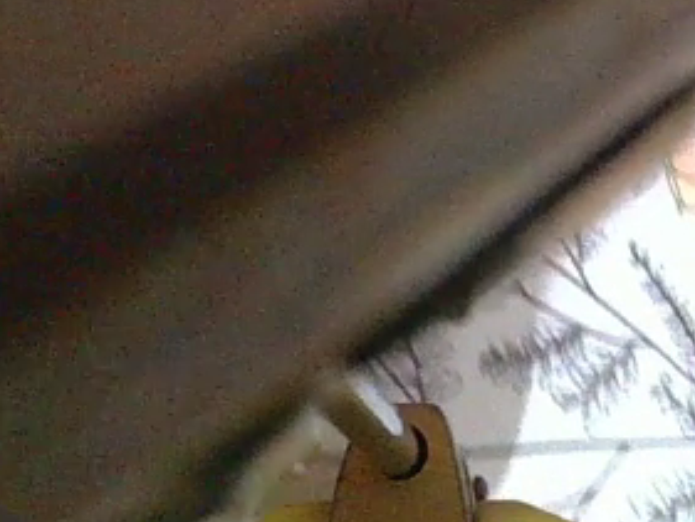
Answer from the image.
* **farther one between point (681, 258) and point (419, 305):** Point (681, 258).
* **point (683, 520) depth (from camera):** 13.1 centimetres.
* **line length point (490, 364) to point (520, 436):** 1.0 centimetres.
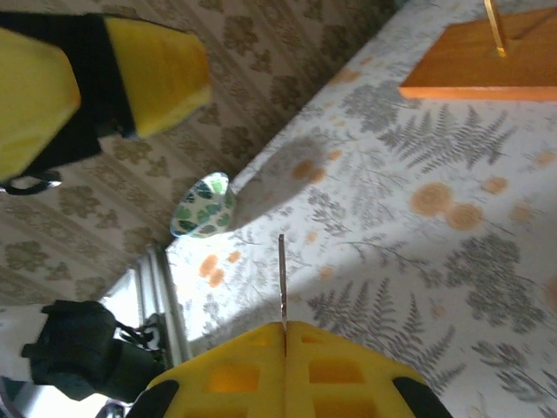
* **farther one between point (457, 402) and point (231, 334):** Point (231, 334).
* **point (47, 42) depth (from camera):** 15.9 centimetres.
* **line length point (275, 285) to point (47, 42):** 31.8 centimetres.
